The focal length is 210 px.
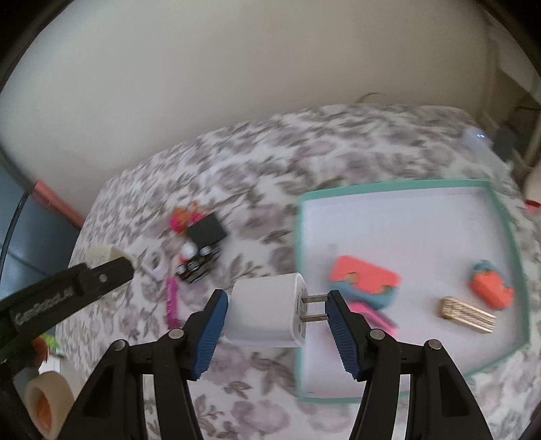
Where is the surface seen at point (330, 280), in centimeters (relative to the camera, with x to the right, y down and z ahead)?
(5.6, 4.1, 19.9)

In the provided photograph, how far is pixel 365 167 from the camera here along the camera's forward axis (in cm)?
27.3

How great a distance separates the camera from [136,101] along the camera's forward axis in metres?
0.397

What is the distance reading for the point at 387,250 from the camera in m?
0.211

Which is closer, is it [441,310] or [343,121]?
[441,310]

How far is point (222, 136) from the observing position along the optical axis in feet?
1.434

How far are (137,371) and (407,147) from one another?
15.69 inches

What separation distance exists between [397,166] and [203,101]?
45.8 cm

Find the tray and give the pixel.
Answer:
(511, 237)

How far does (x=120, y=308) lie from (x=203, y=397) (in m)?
0.239

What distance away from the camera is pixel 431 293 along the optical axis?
0.565 feet

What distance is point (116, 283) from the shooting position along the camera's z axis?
0.358 feet

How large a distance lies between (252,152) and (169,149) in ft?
1.054

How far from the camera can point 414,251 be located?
0.199m

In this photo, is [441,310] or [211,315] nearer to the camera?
[211,315]

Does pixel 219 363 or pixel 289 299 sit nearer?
pixel 289 299

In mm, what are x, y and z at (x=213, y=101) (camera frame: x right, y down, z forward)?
(-149, -339, 416)

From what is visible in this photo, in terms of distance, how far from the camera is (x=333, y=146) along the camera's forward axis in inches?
12.24

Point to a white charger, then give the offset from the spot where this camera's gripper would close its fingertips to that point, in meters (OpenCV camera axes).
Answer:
[267, 311], offset (-0.005, 0.002, -0.025)
